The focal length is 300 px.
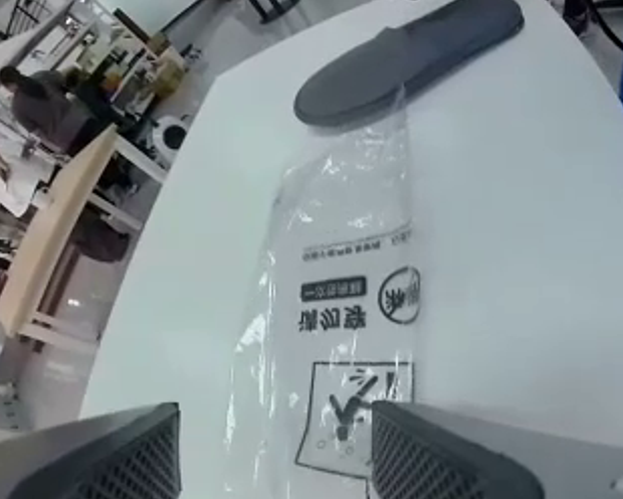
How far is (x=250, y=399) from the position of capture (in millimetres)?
228

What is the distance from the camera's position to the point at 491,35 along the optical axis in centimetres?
27.7

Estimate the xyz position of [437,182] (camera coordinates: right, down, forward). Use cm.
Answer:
(10.4, -5.6, 24.4)

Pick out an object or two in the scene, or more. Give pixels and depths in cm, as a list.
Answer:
- bag (346, 256): 25.2 cm

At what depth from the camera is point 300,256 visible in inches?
10.81

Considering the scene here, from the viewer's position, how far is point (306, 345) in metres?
0.23

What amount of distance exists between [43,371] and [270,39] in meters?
4.15

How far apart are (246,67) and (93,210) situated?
2.07 metres

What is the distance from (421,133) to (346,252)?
0.14m

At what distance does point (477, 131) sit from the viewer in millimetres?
246

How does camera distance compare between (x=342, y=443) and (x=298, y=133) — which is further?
(x=298, y=133)

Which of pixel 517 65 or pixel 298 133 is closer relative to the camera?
pixel 517 65

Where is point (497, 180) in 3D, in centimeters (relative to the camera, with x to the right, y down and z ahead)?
(14.5, -5.4, 21.9)

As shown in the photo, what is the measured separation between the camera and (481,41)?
281 mm

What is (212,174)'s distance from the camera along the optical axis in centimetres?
42.6

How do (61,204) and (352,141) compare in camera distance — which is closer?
(352,141)

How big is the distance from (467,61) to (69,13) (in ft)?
17.25

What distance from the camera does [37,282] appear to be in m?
0.89
